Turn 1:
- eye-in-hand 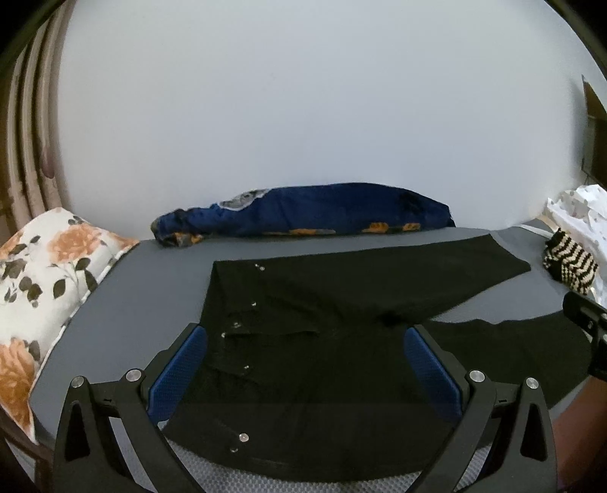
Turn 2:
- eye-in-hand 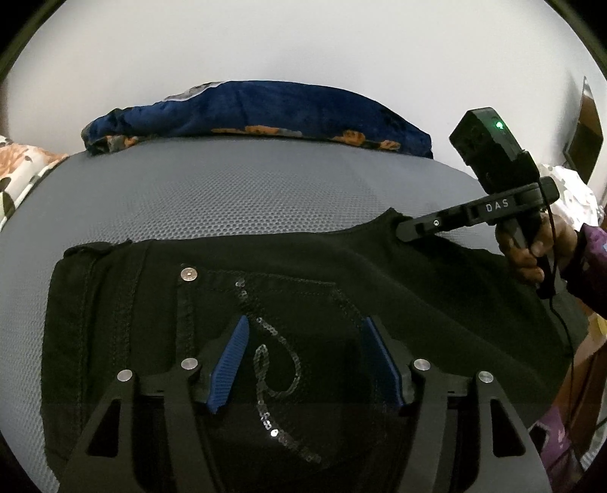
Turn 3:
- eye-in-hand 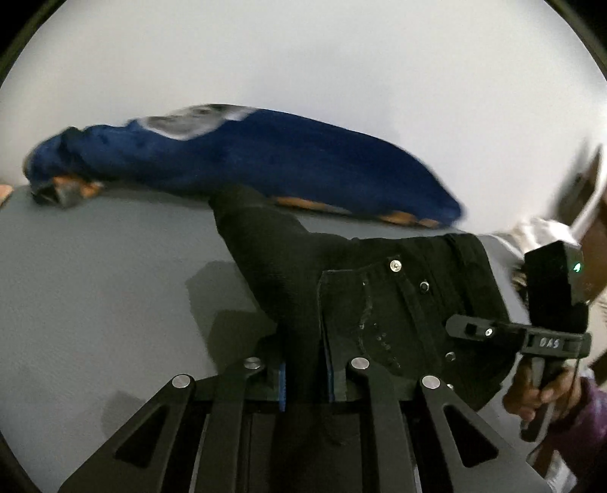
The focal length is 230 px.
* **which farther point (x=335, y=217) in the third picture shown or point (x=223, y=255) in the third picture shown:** point (x=335, y=217) in the third picture shown
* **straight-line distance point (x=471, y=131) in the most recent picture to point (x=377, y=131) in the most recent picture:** 0.254 m
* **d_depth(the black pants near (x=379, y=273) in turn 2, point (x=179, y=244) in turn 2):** 0.026 m
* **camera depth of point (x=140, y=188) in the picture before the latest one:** 0.241 m
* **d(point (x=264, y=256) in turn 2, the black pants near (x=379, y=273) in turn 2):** 0.093 m
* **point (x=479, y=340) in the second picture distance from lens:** 0.152 m
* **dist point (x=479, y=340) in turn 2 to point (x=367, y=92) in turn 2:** 0.556 m
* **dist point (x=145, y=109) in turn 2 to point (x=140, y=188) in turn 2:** 0.237 m
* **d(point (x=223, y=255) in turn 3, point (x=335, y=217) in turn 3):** 0.186 m
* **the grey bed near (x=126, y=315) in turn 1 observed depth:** 0.349 m
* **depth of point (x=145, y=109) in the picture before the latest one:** 0.314 m
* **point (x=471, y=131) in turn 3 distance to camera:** 0.358 m
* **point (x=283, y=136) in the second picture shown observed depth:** 0.429 m
